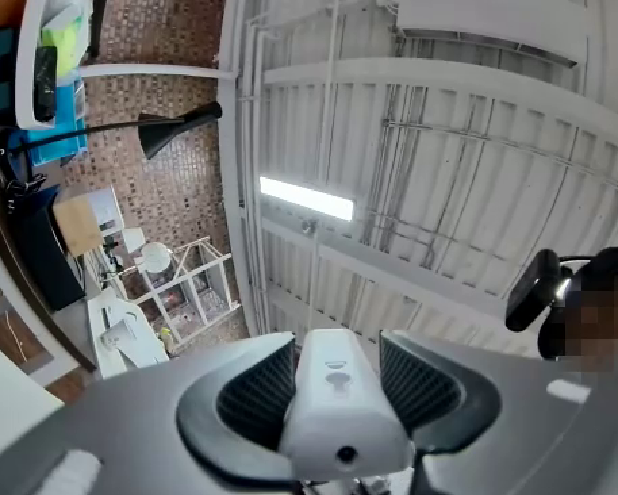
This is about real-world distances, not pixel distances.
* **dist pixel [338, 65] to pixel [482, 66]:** 1.2m
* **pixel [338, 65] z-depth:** 1.4m
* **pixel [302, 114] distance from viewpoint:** 2.2m
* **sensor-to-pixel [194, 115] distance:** 0.4m
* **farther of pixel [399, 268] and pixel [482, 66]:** Pixel [399, 268]
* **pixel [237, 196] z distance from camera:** 2.9m
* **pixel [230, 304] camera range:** 2.8m
